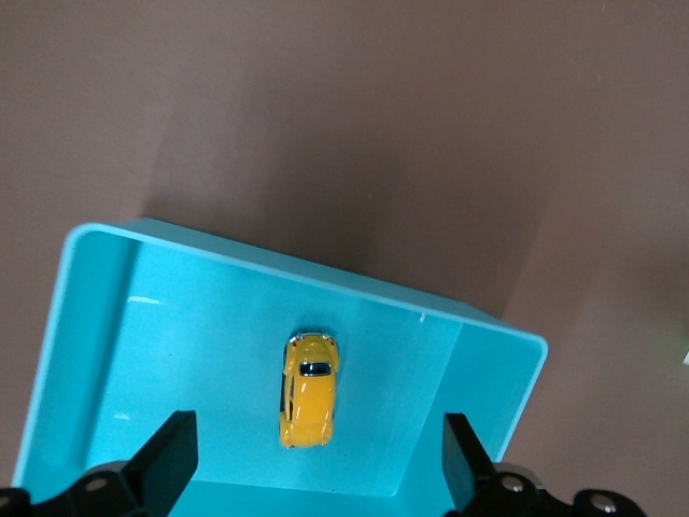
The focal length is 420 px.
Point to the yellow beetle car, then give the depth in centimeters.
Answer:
[309,390], 33.8 centimeters

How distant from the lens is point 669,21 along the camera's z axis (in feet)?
1.24

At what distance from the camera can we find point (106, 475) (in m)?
0.11

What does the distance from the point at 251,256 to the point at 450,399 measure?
23.7 centimetres

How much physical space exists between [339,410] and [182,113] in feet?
0.94

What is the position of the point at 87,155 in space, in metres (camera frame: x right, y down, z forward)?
(-0.184, -0.076, 0.293)

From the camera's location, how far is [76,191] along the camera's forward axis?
0.30 metres

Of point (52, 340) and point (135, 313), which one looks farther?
point (135, 313)

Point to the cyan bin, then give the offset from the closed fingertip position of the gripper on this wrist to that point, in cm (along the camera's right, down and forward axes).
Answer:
[97, 311], offset (-16.2, -2.9, 12.0)

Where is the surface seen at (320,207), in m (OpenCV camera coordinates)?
(-0.023, -0.046, 0.342)

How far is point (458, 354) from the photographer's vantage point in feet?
1.30

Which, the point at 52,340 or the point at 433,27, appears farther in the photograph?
the point at 433,27

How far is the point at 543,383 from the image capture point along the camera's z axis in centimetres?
44.4

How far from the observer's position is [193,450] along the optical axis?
14.8 cm

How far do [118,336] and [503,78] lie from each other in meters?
0.38

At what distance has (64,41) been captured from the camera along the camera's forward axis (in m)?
0.27

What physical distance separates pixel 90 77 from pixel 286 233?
0.17 m

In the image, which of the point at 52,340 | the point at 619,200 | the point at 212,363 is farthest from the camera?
the point at 619,200

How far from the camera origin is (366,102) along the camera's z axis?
1.086 ft
